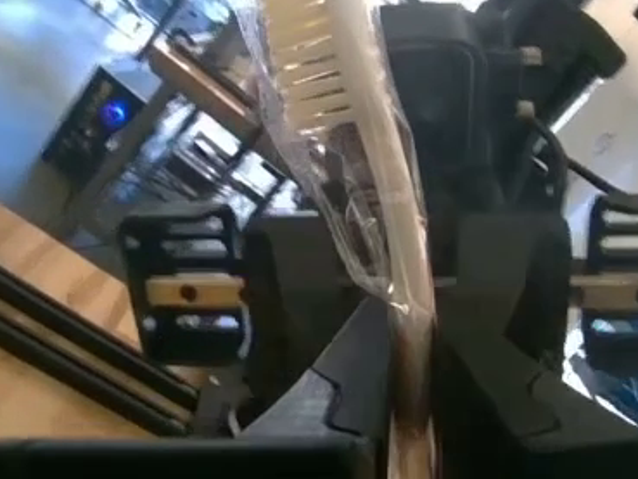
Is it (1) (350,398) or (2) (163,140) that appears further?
(2) (163,140)

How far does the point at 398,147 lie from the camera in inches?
3.62

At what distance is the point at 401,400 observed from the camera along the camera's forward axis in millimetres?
92

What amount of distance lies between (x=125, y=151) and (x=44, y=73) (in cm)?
155.7

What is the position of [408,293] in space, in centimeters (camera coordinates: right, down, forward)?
(1.5, 0.9, 9.4)

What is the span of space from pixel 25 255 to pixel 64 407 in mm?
204

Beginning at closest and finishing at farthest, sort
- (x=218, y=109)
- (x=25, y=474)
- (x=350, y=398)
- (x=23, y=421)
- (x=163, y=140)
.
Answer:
(x=25, y=474), (x=350, y=398), (x=23, y=421), (x=218, y=109), (x=163, y=140)

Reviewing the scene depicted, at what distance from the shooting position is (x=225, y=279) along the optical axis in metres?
0.188

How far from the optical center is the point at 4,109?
2499 millimetres

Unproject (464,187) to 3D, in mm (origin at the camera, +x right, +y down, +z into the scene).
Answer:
(47, -17, 178)

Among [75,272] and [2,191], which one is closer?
[75,272]

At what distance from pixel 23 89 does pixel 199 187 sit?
0.945 metres

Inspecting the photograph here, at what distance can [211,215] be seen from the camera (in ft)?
0.599

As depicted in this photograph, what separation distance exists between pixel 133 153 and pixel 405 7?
177.2cm

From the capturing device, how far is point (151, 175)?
260.6cm

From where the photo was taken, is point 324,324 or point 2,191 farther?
point 2,191

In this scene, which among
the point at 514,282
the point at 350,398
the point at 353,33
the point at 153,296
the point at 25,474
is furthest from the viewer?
the point at 153,296

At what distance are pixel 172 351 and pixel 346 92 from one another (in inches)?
5.47

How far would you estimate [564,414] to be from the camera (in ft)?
0.200

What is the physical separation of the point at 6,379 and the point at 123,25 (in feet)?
13.046

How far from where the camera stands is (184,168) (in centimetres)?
276.4

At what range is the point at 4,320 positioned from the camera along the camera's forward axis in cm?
56.2

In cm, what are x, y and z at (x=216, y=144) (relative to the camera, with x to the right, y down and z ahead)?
(-54.0, -51.3, 304.1)
